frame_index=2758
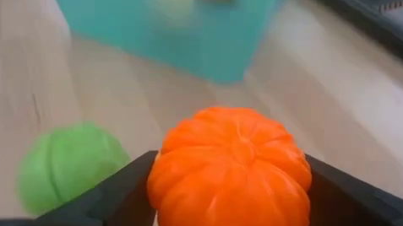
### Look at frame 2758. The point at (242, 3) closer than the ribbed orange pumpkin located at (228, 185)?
Nope.

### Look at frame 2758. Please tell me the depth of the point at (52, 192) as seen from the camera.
Roughly 123 mm.

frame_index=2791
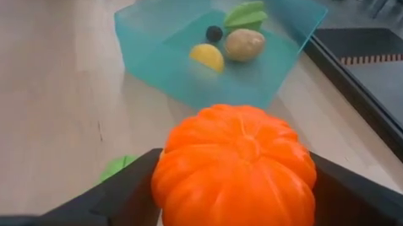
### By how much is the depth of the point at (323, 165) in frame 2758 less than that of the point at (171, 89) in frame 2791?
219 mm.

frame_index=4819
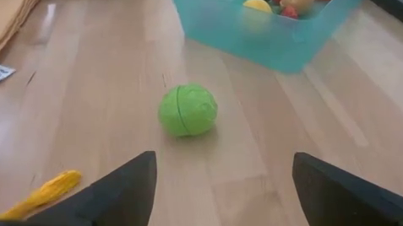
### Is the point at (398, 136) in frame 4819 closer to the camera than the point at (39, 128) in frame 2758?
Nope.

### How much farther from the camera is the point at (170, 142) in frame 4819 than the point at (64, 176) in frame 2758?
132 mm.

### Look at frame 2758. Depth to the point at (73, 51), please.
Roughly 237 mm.

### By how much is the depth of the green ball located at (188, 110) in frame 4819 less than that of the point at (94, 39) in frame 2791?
130 mm.

